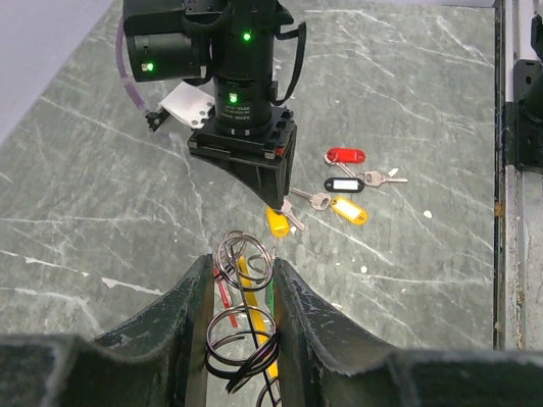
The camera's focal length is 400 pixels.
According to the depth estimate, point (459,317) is 415 mm from the camera.
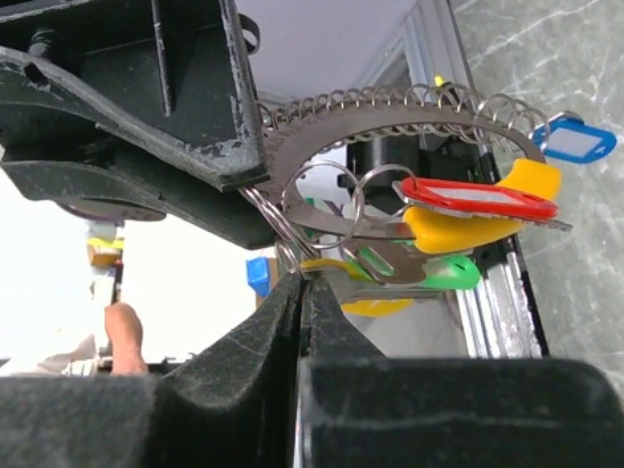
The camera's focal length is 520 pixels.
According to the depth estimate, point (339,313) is 108 mm from the camera.
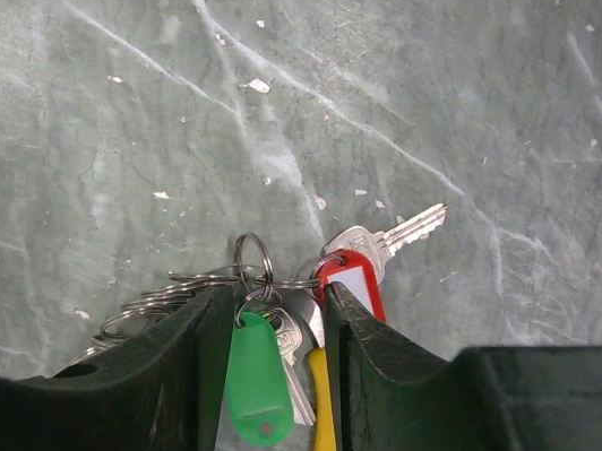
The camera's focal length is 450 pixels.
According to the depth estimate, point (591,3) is 183 mm from the camera.
